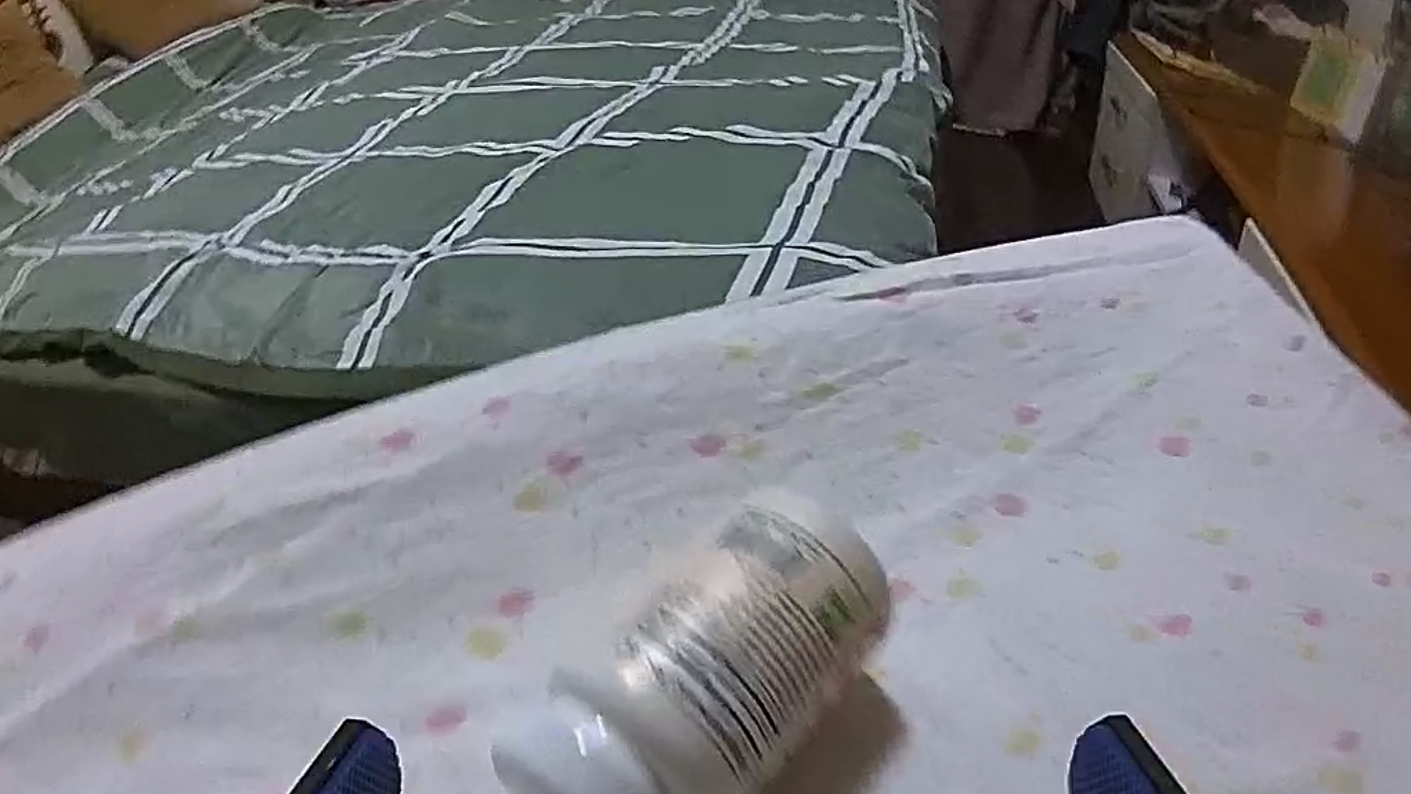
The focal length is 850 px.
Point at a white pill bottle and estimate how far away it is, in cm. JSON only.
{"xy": [710, 697], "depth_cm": 15.1}
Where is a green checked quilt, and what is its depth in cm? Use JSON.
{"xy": [454, 170], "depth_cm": 93.1}
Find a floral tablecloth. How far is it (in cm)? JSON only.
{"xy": [1213, 559], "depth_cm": 22.4}
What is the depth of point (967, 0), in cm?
232.7
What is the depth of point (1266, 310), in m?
0.301
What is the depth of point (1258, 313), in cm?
30.0
